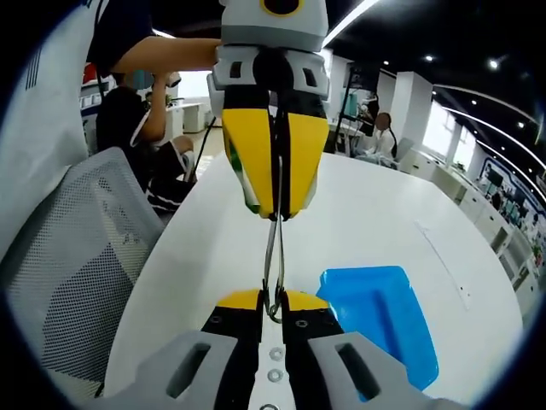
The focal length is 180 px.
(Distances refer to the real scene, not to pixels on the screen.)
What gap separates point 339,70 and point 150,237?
4465 mm

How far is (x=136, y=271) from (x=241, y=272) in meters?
0.172

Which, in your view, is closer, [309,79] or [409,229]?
[309,79]

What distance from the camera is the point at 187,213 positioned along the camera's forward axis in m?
0.302

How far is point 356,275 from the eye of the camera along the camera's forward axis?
18.1 cm

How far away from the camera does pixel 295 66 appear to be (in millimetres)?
94

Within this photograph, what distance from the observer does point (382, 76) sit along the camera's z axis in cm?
283.2

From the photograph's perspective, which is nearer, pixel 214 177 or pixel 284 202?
pixel 284 202

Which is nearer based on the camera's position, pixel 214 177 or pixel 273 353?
pixel 273 353

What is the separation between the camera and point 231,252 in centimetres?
24.7

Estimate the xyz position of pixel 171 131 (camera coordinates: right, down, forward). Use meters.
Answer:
(-1.829, -1.343, 2.572)

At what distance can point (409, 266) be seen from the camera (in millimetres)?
258

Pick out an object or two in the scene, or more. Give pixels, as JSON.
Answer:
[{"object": "tweezers", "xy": [275, 243]}]

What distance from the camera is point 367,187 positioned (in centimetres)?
51.0

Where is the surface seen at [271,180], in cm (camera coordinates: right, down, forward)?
(-0.2, -1.2, 7.8)

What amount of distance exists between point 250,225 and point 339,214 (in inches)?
7.46

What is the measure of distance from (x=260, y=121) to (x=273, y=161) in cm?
2.1

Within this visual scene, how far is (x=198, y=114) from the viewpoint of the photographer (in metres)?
3.317
